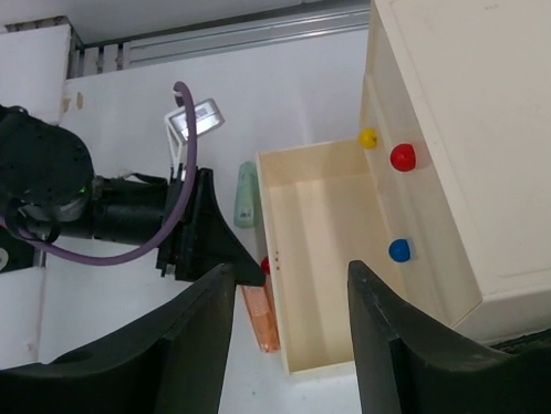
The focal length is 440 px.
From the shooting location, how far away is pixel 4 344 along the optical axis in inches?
18.43

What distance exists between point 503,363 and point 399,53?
0.913ft

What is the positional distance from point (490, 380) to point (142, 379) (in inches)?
2.05

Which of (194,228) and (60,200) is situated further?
(194,228)

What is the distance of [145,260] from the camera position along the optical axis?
0.497 metres

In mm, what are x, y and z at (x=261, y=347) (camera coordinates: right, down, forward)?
(-13, 139, 432)

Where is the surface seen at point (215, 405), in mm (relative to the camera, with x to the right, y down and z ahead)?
(-16, 54, 120)

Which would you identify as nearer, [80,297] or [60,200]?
[60,200]

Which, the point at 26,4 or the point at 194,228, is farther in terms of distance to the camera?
the point at 26,4

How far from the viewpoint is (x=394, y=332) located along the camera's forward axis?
0.084m

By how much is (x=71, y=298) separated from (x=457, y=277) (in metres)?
0.412

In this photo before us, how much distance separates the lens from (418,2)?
0.304 meters

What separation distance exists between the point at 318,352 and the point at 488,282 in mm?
255

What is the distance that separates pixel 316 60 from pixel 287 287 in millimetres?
330

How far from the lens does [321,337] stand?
435 millimetres

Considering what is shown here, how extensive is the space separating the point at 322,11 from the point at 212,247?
0.458m

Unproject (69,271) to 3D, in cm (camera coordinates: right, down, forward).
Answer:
(-22.9, 7.2, 50.1)

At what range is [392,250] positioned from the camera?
34.3 centimetres

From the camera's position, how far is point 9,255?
20.14 inches

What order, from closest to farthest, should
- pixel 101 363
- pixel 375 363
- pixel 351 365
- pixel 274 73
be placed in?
pixel 101 363
pixel 375 363
pixel 351 365
pixel 274 73

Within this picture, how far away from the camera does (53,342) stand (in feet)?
1.522

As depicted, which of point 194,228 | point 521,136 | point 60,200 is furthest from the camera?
point 194,228

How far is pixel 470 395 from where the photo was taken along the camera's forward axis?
0.144 ft
